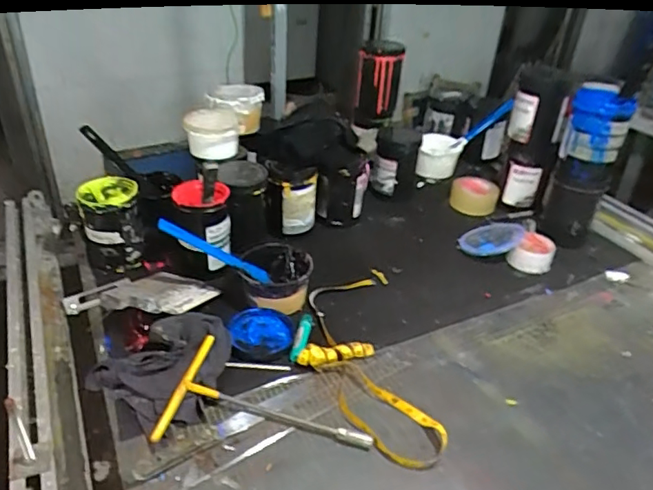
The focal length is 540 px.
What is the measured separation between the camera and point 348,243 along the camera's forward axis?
1.202 metres

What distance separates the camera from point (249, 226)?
107.6 cm

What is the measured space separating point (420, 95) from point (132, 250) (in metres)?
1.738

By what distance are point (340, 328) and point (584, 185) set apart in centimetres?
55.2

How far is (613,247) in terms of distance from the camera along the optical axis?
1.145 meters

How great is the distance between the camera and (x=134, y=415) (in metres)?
0.745

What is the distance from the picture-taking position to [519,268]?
106.3 cm

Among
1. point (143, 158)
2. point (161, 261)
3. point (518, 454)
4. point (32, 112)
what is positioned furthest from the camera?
point (143, 158)

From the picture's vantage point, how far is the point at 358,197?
116.9 centimetres

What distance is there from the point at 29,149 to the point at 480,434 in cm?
177.7

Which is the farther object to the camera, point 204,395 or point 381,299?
point 381,299

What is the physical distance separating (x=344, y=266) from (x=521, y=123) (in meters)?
0.481

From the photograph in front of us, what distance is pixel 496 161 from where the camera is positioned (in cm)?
145.6

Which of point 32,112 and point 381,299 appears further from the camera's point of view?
point 32,112

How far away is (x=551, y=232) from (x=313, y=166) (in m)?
0.531

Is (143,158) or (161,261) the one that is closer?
(161,261)

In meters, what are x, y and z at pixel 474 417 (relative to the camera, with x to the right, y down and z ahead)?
(0.211, 0.246, 0.778)

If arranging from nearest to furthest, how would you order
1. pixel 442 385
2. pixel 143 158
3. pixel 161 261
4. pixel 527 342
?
pixel 442 385 → pixel 527 342 → pixel 161 261 → pixel 143 158

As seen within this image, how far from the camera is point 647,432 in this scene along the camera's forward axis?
2.556 feet

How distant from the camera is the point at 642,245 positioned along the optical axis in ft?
3.816

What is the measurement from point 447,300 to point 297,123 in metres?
0.441

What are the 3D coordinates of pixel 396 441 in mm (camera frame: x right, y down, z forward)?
(95, 269, 742)

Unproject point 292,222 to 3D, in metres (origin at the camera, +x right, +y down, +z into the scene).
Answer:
(-0.072, -0.046, 1.106)
